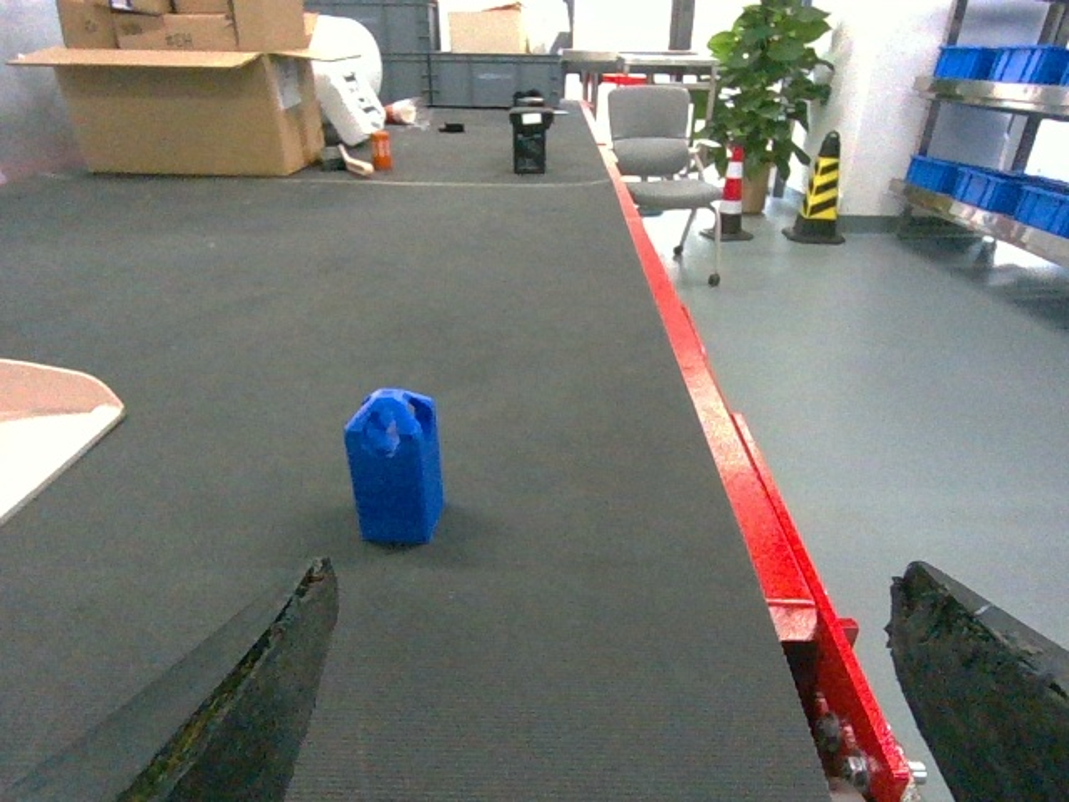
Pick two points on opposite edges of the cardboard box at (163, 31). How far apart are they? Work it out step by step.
Actual span ≈ 26.3 cm
Opposite edges: (115, 30), (236, 33)
Span in the image = √((236 - 115)² + (33 - 30)²) = 121 px
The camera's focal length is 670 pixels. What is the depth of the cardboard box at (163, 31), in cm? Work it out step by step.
Depth = focal length × actual span / span in the image = 670 × 26.3 / 121 = 145.6 cm
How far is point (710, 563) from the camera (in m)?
0.413
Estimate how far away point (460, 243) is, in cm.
105.4
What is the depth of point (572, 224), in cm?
115.2
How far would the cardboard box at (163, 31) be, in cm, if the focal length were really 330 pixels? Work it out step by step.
Depth = focal length × actual span / span in the image = 330 × 26.3 / 121 = 71.7 cm
